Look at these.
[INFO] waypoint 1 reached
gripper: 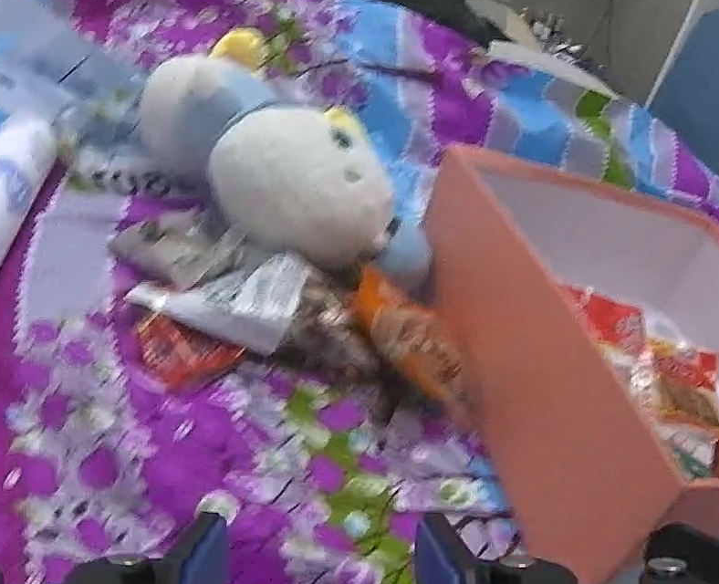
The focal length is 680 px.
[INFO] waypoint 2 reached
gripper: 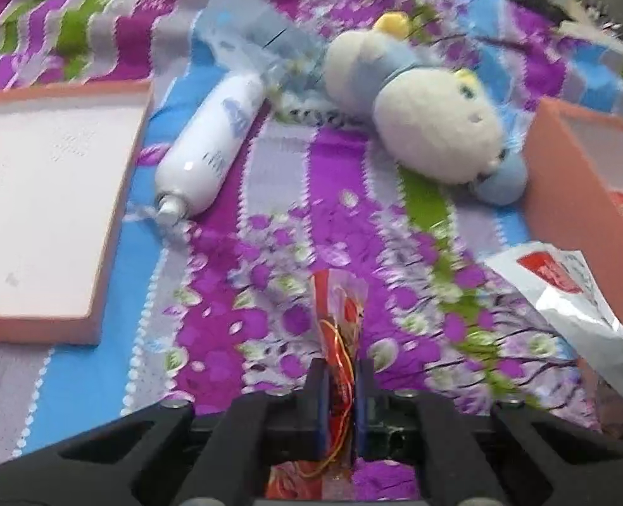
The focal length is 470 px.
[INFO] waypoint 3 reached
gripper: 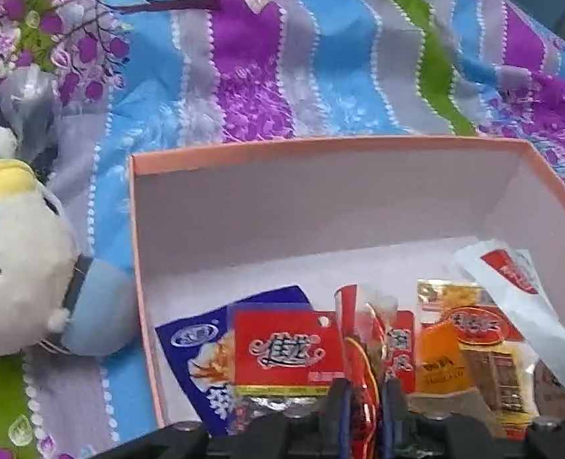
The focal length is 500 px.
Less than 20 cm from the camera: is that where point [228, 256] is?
No
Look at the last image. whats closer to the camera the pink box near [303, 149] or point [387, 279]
The pink box near [303, 149]
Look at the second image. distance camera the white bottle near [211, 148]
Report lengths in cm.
40.8 cm
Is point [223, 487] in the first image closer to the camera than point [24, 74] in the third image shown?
Yes
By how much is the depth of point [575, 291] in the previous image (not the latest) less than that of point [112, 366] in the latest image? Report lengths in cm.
15.8 cm
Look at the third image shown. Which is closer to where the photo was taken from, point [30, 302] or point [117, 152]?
Point [30, 302]
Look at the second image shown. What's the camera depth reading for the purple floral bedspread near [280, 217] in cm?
41.8 cm
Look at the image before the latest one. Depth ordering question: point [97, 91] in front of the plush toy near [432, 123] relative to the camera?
No
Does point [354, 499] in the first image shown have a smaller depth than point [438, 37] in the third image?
Yes
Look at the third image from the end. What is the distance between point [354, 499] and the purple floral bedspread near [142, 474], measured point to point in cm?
11.5 cm
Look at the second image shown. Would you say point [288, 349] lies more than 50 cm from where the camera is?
No
